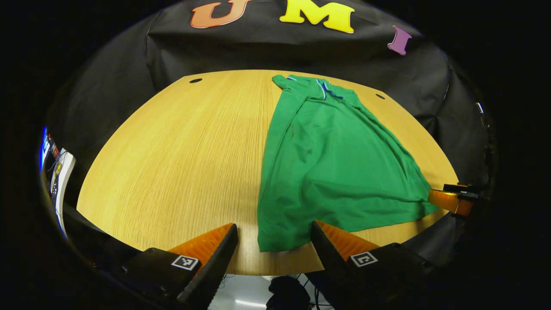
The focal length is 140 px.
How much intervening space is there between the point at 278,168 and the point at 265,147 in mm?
45

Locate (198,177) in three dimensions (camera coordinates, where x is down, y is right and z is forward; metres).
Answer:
(0.032, -0.105, 0.170)

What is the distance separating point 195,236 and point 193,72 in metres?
0.785

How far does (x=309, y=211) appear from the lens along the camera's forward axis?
0.150 metres

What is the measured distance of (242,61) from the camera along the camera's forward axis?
490mm

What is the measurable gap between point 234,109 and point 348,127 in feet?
0.817

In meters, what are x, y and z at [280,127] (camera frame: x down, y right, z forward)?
(-0.061, 0.010, 0.239)

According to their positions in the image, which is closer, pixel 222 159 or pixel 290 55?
pixel 222 159

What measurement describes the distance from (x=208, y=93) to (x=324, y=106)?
32.5 centimetres

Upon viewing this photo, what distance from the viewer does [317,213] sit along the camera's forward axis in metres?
0.148

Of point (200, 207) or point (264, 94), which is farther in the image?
point (264, 94)

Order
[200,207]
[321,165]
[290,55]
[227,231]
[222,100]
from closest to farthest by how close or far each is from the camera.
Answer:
[227,231]
[200,207]
[321,165]
[222,100]
[290,55]

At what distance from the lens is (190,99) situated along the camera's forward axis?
30.7 cm

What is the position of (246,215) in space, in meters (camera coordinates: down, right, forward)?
(0.077, -0.033, 0.146)

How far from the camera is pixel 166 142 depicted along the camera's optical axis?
204 mm

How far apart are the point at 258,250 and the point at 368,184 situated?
0.606 feet

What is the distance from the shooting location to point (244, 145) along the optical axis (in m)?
0.212

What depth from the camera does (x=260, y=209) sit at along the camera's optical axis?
0.493ft

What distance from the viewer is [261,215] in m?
0.146

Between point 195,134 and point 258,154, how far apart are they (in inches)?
5.10

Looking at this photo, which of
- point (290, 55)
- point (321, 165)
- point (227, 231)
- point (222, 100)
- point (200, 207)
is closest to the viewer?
point (227, 231)

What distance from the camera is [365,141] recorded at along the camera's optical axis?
230mm

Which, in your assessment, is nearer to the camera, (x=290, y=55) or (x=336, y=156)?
(x=336, y=156)
